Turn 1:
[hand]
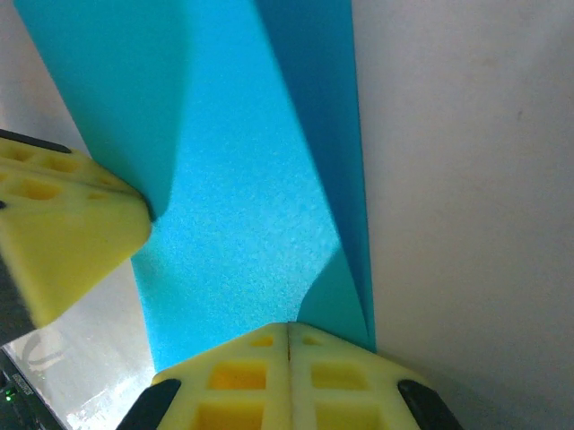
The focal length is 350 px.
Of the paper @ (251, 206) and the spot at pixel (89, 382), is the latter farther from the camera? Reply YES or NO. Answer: YES
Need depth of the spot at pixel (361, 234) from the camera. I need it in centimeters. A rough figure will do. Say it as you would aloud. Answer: seven centimetres
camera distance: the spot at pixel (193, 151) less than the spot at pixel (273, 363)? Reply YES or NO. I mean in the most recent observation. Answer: NO
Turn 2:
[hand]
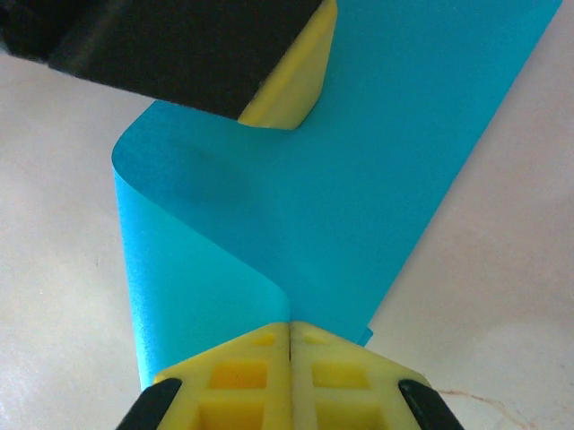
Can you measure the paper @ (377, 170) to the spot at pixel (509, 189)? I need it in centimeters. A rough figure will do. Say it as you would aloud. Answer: four centimetres
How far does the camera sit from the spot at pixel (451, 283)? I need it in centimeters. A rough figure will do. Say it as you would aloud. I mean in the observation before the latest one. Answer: six centimetres
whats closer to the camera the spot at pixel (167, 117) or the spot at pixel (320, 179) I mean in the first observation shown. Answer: the spot at pixel (320, 179)
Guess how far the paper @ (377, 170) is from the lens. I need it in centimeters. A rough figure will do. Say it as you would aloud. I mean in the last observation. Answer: ten centimetres
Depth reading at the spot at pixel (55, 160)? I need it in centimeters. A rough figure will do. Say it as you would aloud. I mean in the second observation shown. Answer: fifteen centimetres
